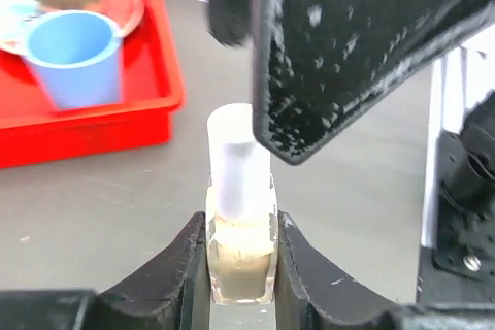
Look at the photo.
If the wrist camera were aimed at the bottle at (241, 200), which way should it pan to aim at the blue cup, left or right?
Left

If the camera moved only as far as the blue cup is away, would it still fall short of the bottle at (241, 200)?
No

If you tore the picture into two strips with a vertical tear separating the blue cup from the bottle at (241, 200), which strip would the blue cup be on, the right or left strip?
Left

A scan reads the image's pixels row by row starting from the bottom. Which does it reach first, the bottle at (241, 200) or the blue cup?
The bottle

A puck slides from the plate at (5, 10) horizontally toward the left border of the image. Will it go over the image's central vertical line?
No

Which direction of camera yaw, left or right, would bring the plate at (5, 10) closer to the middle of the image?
Left

